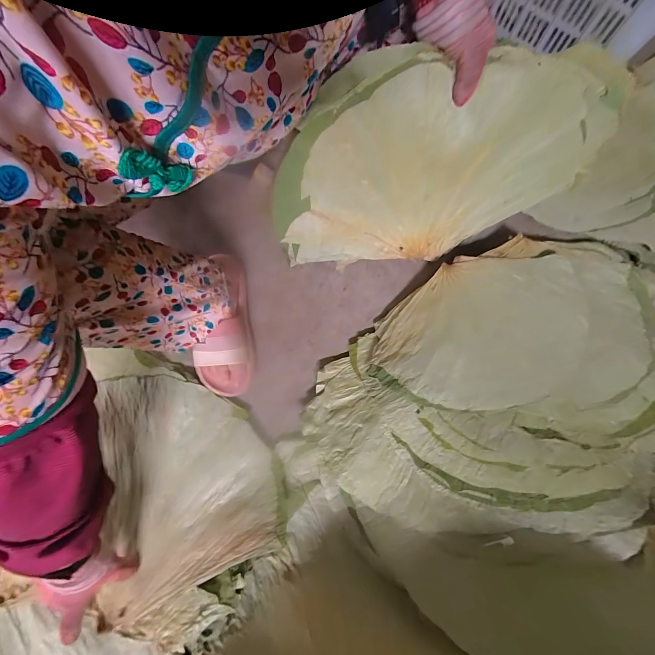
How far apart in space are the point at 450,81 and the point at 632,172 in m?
0.567

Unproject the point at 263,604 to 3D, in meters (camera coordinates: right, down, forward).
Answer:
(-0.087, 0.377, 0.424)

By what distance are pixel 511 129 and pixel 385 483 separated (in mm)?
525

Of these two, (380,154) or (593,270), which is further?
(593,270)

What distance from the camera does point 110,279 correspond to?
317mm

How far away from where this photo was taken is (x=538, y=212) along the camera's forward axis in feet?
2.109

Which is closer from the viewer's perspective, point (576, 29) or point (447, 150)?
point (447, 150)

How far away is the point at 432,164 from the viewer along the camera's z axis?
457 millimetres

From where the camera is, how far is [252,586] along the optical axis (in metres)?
0.436

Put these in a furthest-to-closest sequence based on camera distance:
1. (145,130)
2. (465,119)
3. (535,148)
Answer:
(535,148) > (465,119) > (145,130)

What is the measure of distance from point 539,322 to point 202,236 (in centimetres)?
62.8

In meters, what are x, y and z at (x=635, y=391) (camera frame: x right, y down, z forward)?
(0.497, 0.103, 0.501)

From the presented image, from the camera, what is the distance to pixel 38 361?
0.645 ft

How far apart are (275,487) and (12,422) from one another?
355mm

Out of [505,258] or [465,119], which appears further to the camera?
[505,258]

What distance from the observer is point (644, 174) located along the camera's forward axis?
2.104 ft

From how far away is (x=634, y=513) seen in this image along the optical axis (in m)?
0.406

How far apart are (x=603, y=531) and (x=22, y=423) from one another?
61.4cm

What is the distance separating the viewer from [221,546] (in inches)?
17.76

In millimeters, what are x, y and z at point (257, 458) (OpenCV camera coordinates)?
(-112, 210, 500)

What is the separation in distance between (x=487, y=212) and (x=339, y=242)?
0.861ft

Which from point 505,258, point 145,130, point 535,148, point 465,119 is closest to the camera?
point 145,130

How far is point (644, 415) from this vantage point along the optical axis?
0.502 meters
